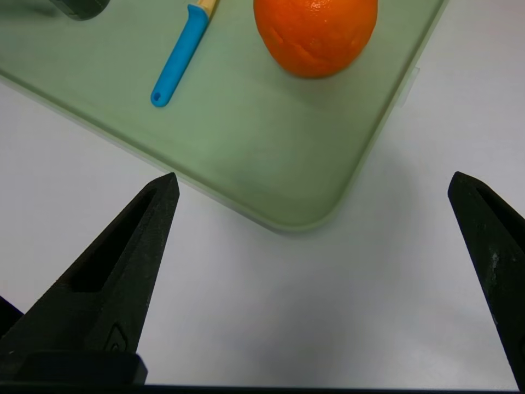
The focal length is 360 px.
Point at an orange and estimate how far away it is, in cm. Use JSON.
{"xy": [314, 30], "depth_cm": 18.8}
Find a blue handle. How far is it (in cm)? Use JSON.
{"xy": [197, 22], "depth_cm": 26.0}
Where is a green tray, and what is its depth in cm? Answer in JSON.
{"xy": [263, 133], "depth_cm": 24.6}
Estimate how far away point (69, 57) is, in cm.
29.1
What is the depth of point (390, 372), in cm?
20.6
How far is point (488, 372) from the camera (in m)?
0.197
